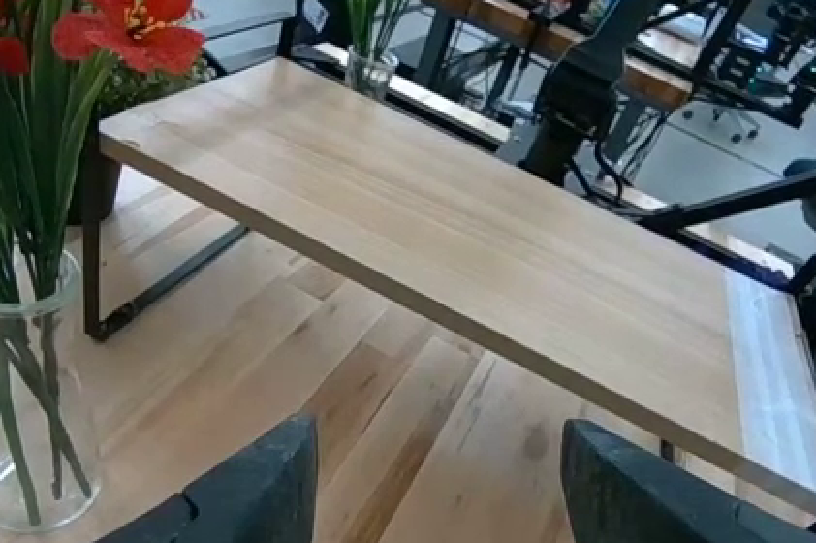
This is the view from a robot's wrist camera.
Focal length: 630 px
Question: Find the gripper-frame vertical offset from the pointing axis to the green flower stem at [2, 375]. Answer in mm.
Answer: It's 45 mm down.

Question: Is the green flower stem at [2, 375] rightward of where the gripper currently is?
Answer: No.

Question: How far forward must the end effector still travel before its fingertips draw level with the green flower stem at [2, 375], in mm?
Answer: Estimated 138 mm.

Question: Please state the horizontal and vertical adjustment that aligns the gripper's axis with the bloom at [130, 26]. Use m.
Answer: The gripper should go 0.078 m left and 0.077 m up.

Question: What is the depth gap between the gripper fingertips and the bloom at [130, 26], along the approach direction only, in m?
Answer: 0.083 m forward.

